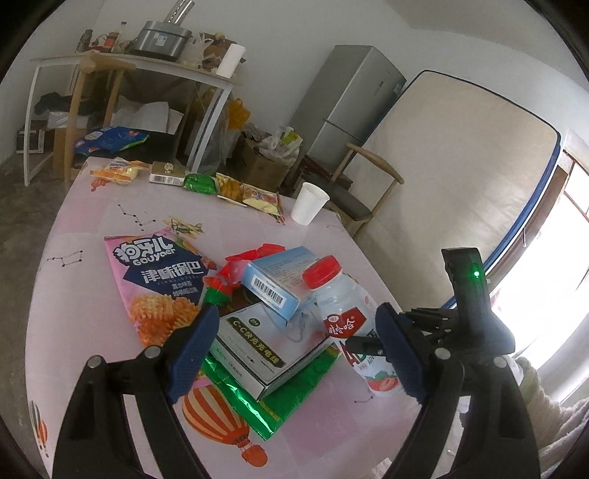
1. Would the point at 236,238 be farther from the viewpoint than the point at 289,52? Return a boolean.
False
2. What's the distance to the point at 358,370 from the camera position? A rough figure will do. Say it as you would aloud.
Twenty-three centimetres
3. What depth does the camera see the point at 156,235 at? A rough figure will do. Say it as you would aloud.
Twenty-six centimetres
4. Along the viewing direction, how far away is the point at 260,441? A rough figure will do. Say it as you would aloud.
Fifteen centimetres
5. Give the depth of the point at 344,360 relative to the camera. A rough figure will do. Say it as you would aloud.
Twenty-eight centimetres
6. From where this photo was taken, how far away is the point at 306,217? A rough figure will do. Say it as you would aloud.
Fifty-three centimetres
7. Please give distance of the point at 306,217 from the point at 358,370. A rough figure will do. Say it as you would aloud.
Thirty-seven centimetres
